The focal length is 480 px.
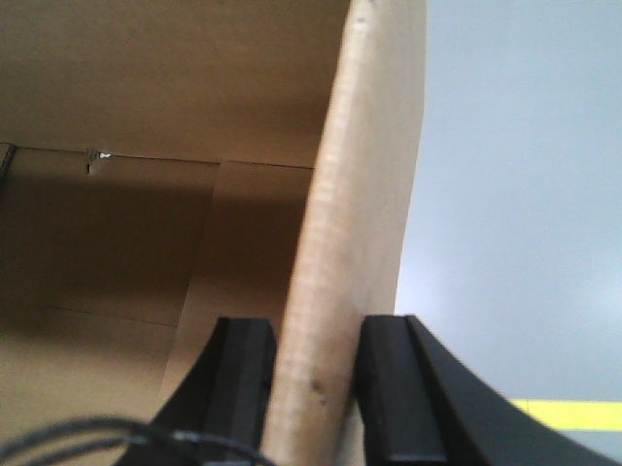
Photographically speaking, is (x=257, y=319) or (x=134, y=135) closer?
(x=257, y=319)

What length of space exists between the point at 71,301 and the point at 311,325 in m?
0.340

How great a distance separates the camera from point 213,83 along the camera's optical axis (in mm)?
272

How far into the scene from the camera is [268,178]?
1.193 ft

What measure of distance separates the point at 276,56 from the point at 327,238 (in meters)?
0.165

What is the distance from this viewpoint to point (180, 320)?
0.344m

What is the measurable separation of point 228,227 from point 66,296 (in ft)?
0.445

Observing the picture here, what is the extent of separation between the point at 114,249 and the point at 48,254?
0.193 ft

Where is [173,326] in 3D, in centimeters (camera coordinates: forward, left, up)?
(34.4, 9.7, -7.8)

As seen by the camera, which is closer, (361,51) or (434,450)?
(434,450)

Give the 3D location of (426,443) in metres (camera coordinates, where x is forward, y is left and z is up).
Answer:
(0.073, -0.018, -0.034)

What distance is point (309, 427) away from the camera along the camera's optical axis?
8.1cm

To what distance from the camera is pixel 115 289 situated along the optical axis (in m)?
0.359

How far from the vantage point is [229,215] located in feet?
1.198

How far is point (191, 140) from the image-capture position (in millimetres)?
340

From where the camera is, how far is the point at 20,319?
36.7 cm

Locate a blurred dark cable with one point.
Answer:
(89, 424)

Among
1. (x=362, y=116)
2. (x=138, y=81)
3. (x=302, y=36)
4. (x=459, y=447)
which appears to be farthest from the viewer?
(x=138, y=81)
